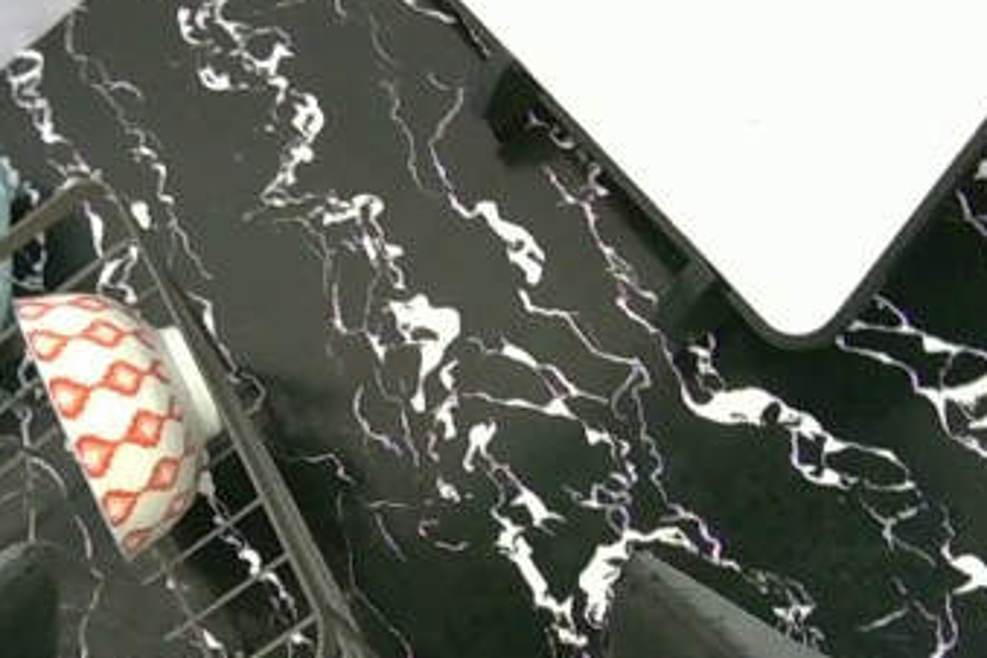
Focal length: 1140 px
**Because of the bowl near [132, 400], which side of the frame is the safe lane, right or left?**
Right.

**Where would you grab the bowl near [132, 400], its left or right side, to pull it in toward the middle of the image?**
Right.

